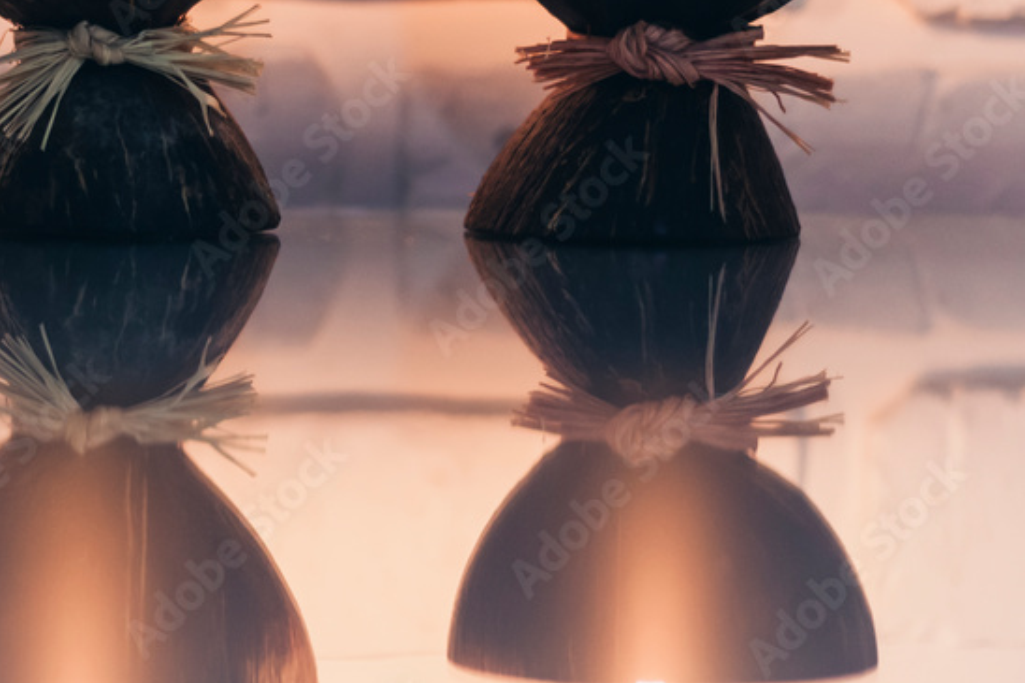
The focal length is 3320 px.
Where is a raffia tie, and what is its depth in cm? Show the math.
Location: (687, 70)
Endpoints: (519, 51), (833, 88)
Size in pixels = √((833 - 519)² + (88 - 51)²) = 316 px
Physical size ≈ 8.5 cm
Distance = focal length · physical size / size in pixels = 3320 · 8.5 / 316 = 89.3 cm
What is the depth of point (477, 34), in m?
1.064
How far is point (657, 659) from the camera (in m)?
0.484
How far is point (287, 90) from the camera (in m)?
1.055
